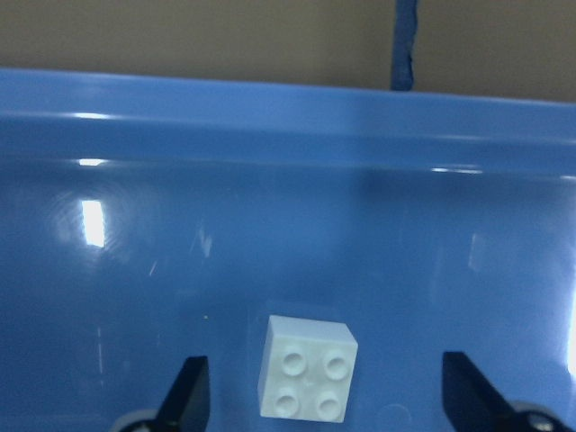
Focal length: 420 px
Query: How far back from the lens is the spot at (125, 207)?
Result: I'd say 15.8 cm.
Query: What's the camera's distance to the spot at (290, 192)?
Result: Its depth is about 16.5 cm.
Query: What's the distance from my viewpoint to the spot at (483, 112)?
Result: Somewhere near 13.5 cm.
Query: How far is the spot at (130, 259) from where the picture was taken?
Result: 16.1 cm.
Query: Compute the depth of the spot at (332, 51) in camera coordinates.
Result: About 16.1 cm from the camera.
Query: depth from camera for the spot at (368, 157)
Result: 15.7 cm, roughly.
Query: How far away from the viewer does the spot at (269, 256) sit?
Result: 16.8 cm from the camera.
